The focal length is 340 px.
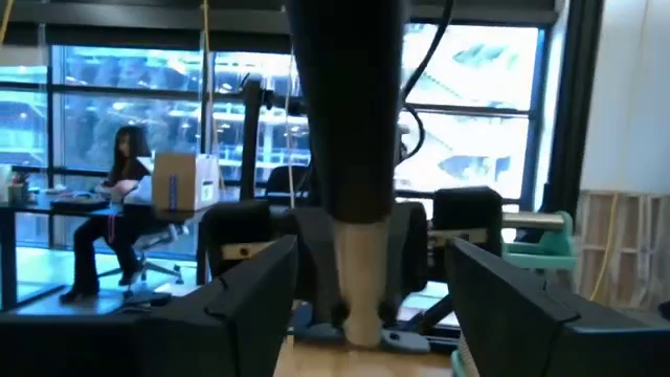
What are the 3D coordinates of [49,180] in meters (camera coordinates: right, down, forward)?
(-2.980, -0.117, 3.464)

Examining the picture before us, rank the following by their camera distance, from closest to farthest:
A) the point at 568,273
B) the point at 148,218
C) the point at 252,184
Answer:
1. the point at 568,273
2. the point at 252,184
3. the point at 148,218

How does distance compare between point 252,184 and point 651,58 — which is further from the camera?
point 651,58

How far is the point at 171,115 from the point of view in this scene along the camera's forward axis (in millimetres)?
3421

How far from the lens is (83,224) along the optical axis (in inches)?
96.16

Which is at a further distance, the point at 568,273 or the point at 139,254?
the point at 139,254

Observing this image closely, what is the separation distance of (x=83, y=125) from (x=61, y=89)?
1.357 ft

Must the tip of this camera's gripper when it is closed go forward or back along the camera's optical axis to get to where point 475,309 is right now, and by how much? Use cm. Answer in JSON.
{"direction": "back", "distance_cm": 2.4}

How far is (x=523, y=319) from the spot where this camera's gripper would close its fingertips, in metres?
0.051

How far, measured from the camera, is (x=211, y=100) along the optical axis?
3377 mm

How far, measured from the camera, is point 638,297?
2.950 meters

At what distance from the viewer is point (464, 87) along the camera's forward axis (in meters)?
3.414

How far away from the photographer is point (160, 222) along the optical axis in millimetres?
1938

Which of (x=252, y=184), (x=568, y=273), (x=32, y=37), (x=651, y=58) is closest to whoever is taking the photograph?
(x=568, y=273)

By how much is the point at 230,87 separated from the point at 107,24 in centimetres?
126.0

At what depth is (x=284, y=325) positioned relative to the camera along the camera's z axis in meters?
0.091

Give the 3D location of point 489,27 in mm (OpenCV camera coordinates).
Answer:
(1470, -1595, 3265)

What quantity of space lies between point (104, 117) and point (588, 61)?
13.332ft

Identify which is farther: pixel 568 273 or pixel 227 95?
pixel 227 95

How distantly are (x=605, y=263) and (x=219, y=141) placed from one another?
3770mm

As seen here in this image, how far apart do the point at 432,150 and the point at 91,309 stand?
3.191 meters

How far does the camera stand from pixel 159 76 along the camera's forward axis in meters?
3.402

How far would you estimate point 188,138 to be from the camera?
3.434m

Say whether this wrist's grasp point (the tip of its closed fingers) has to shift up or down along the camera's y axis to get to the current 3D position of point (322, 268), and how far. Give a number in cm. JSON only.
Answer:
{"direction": "down", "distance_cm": 2.6}

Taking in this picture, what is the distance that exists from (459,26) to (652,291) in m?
2.972

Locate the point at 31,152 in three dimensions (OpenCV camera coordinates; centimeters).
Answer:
(-314.9, -40.7, 344.8)

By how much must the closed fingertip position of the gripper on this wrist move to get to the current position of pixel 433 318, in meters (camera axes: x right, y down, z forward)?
(0.151, 0.195, 0.459)
